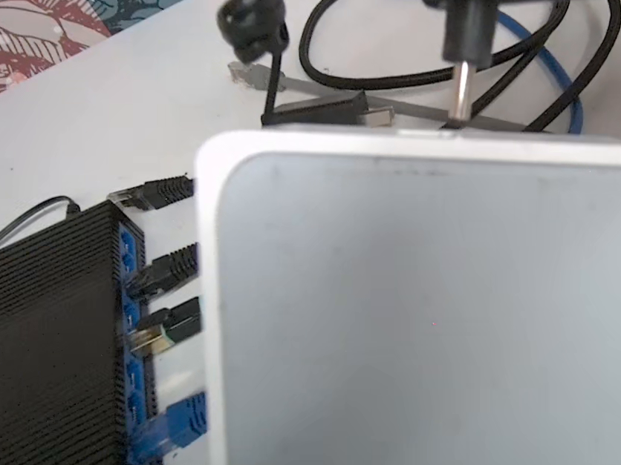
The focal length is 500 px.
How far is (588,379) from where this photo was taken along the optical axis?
0.197 ft

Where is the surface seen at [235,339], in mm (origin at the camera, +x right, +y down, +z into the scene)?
(-8, 13, 69)

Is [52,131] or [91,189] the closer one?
[91,189]

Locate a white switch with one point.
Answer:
(454,388)

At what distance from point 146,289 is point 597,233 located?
225mm

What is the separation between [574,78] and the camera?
0.833 feet

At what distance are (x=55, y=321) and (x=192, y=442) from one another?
3.17 inches

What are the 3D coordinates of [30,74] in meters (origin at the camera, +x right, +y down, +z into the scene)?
(-0.233, -0.131, 0.510)

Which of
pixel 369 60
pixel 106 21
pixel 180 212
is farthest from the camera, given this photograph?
pixel 106 21

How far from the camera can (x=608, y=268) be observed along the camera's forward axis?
0.06 meters

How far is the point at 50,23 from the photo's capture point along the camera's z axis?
49.5cm

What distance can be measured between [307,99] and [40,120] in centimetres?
20.6

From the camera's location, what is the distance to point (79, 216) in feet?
0.93

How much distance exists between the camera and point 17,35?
0.49 m

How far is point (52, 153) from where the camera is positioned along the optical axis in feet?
1.26

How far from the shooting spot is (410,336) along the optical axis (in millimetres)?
65

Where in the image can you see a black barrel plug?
[462, 29]

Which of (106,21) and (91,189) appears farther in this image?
(106,21)
